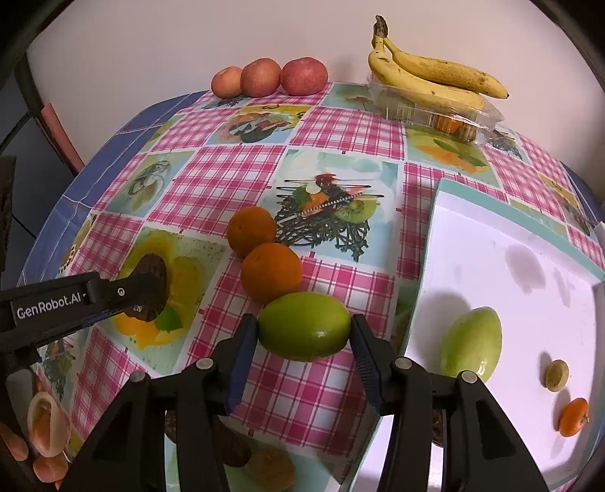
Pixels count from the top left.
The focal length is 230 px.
how wide would u say the green mango is
Answer in inches.
Answer:
1.8
Between the green mango and the white tray, which is further from where the shot was taken?
Answer:
white tray
